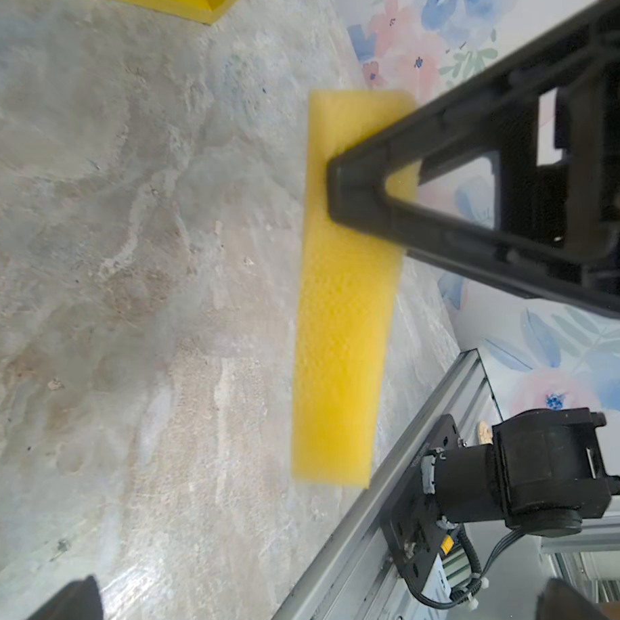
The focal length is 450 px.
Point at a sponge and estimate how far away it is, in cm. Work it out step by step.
Pixel: (348, 260)
Endpoints: (300, 283), (397, 290)
Span in the image = √((397 - 300)² + (290 - 283)²) = 97 px
Actual span ≈ 3.2 cm
Distance from the camera = focal length × actual span / span in the image = 450 × 3.2 / 97 = 14.8 cm
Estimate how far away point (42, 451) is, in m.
0.18
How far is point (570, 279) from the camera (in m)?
0.11
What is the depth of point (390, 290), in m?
0.15
